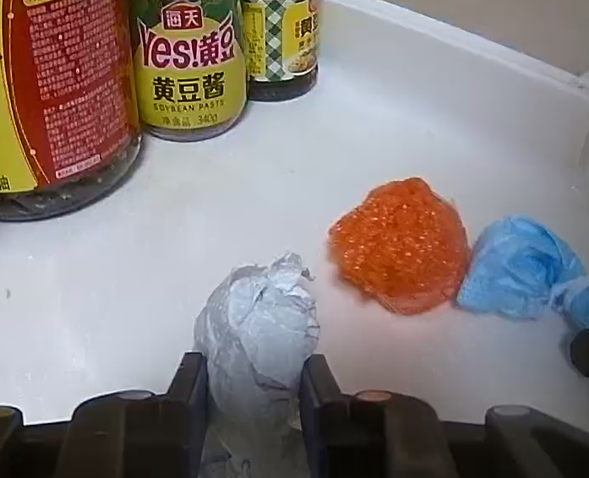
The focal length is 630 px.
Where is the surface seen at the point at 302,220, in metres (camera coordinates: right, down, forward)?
(0.004, -0.009, 0.301)

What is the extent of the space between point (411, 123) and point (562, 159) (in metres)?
0.096

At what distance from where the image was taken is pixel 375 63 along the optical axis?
38.6 centimetres

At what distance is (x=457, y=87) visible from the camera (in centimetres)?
35.2

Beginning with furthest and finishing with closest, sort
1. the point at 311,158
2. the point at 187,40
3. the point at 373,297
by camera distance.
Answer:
1. the point at 311,158
2. the point at 187,40
3. the point at 373,297

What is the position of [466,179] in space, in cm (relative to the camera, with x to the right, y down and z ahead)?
(9.3, -3.2, 33.3)

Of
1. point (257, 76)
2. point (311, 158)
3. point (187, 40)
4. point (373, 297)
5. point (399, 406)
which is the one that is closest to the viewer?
point (399, 406)

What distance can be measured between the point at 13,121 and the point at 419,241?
0.175 metres

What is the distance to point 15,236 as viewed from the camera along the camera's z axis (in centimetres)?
28.2

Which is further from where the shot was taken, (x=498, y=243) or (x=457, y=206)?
(x=457, y=206)

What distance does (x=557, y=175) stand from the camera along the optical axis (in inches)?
13.01

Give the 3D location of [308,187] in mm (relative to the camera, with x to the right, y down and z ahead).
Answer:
(7, -26, 321)

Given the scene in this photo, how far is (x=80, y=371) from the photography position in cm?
22.6

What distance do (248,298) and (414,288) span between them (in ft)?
0.327

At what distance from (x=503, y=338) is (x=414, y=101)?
180 millimetres

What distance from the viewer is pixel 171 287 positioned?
0.863ft

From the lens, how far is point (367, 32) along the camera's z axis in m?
0.380

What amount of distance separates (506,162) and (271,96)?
0.148m

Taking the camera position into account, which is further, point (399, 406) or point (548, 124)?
point (548, 124)

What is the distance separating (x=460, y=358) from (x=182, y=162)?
181mm

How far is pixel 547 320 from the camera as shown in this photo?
25.5cm

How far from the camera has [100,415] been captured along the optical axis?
96mm

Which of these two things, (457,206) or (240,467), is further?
(457,206)
